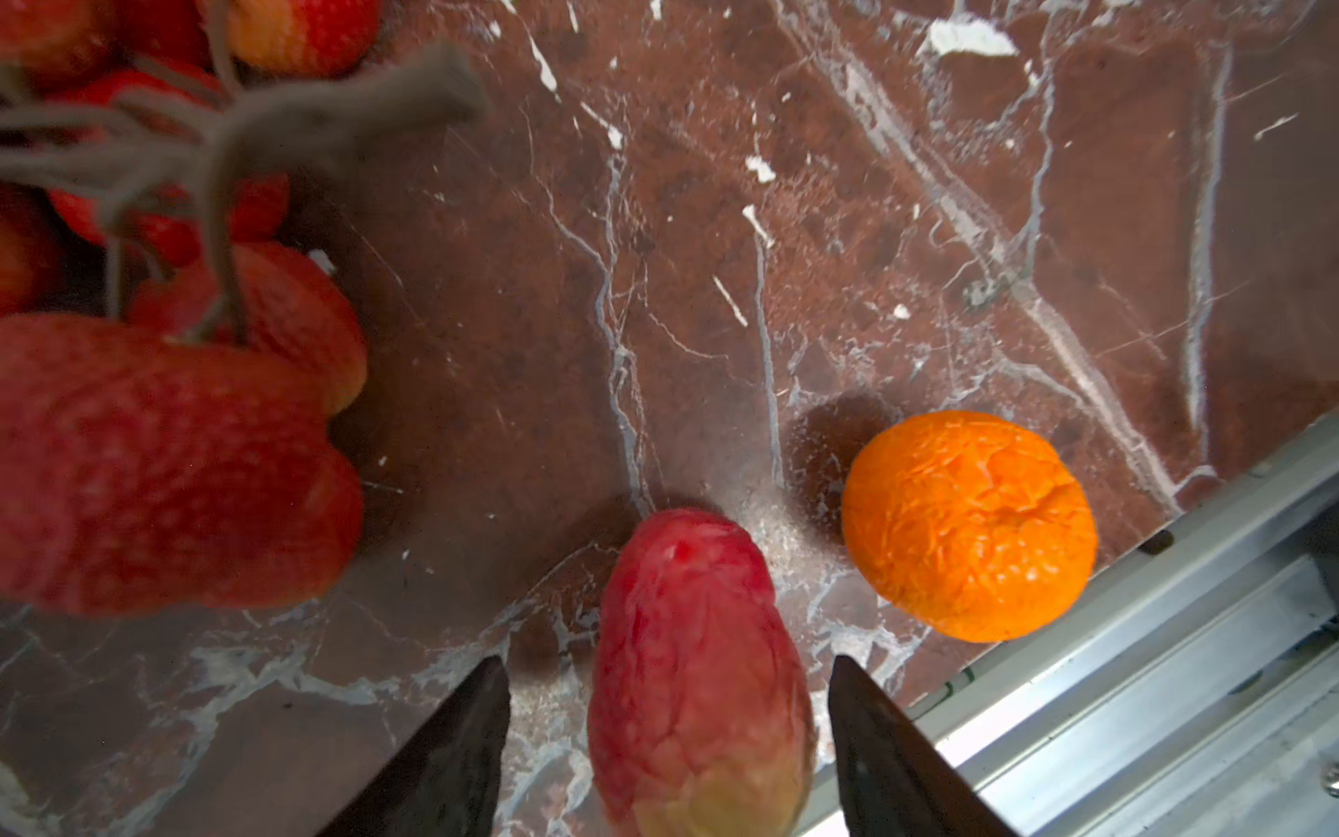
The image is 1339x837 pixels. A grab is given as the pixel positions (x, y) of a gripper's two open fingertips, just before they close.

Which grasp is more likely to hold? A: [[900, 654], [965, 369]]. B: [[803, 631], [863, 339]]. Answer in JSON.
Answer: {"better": "A", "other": "slips"}

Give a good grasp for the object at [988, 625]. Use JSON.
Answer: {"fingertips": [[880, 645], [955, 369]]}

